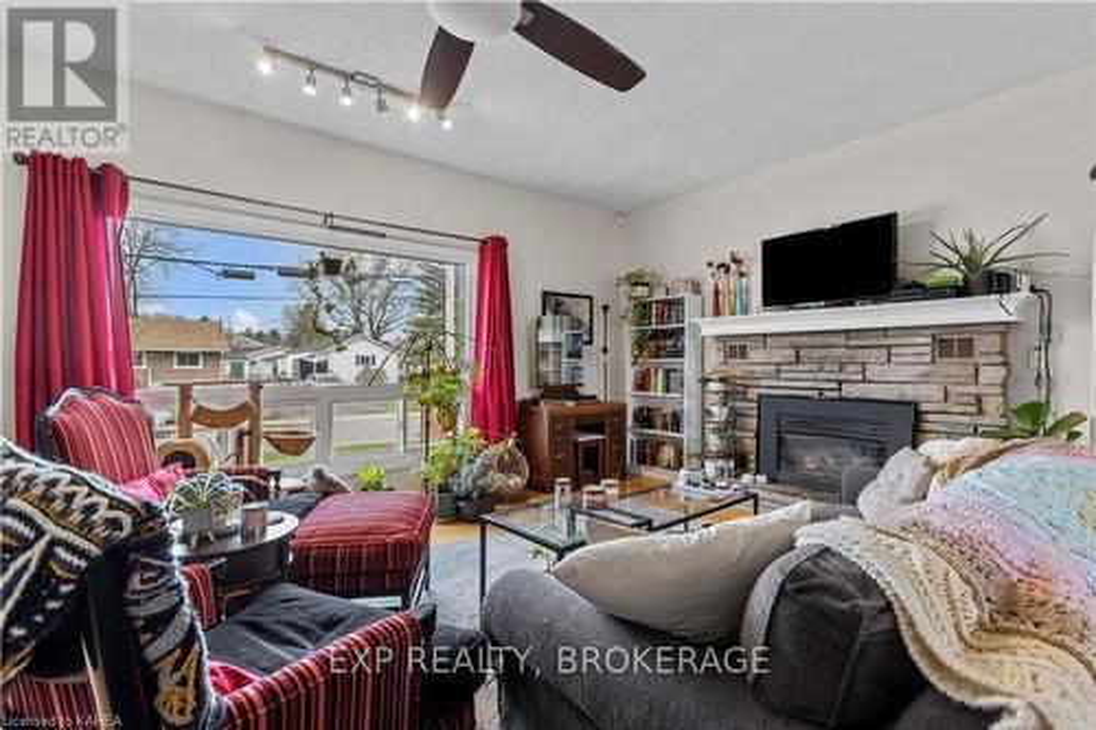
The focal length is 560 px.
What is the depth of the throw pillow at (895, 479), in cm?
220.7
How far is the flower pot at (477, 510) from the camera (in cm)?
380.7
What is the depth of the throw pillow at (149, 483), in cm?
238.5
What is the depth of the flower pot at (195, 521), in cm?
166.7
